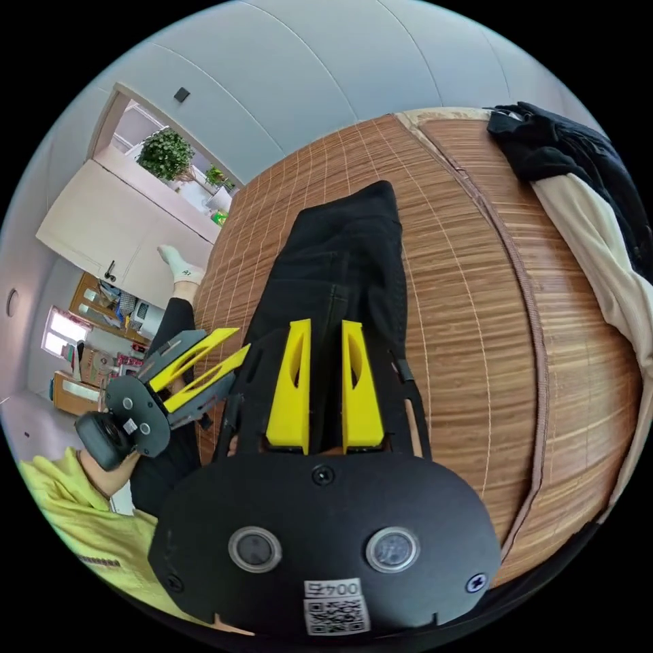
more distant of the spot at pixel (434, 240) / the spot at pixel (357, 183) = The spot at pixel (357, 183)
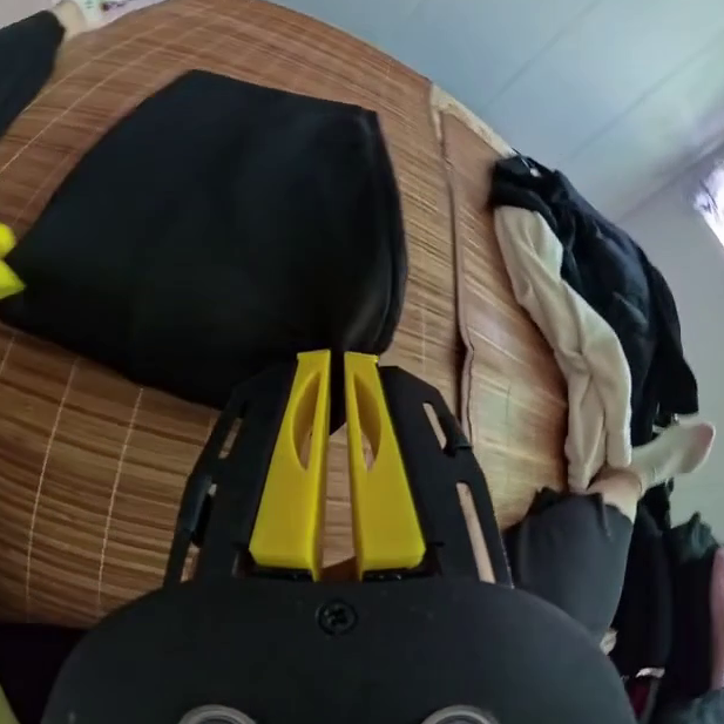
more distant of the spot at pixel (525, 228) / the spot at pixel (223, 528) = The spot at pixel (525, 228)
